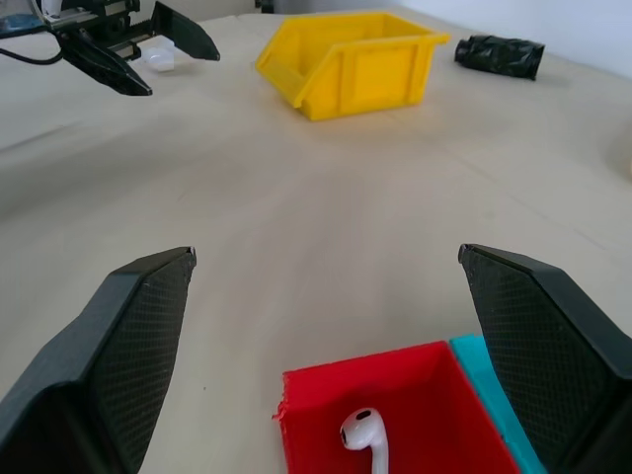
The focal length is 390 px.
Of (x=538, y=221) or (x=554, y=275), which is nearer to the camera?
(x=554, y=275)

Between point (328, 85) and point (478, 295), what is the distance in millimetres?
338

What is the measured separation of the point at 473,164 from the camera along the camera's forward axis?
0.369m

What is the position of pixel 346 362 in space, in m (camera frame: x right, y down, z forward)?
(0.015, 0.052, 0.159)

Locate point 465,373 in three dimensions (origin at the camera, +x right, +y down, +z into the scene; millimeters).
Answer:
(64, 57, 159)

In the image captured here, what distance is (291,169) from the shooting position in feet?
1.131

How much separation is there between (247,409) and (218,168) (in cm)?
21.8

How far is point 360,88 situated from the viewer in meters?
0.410

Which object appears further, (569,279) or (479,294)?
(479,294)

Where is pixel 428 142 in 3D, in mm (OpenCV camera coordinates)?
(121, -96, 399)

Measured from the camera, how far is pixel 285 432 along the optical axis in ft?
0.548

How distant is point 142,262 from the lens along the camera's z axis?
0.276 ft

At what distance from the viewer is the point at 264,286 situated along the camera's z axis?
0.239 m

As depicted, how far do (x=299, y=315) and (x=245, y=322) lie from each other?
3.1 cm

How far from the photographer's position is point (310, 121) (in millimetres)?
420

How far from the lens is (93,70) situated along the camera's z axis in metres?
0.310

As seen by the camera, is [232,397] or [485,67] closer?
[232,397]

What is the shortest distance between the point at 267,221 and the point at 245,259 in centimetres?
4.2

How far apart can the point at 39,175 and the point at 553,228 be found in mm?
415

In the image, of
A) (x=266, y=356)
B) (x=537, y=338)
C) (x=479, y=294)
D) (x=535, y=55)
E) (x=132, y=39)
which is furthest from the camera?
(x=535, y=55)

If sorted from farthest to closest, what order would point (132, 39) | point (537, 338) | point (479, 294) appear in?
point (132, 39)
point (479, 294)
point (537, 338)

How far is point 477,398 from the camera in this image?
15.0cm

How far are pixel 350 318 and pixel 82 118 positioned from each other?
353 millimetres
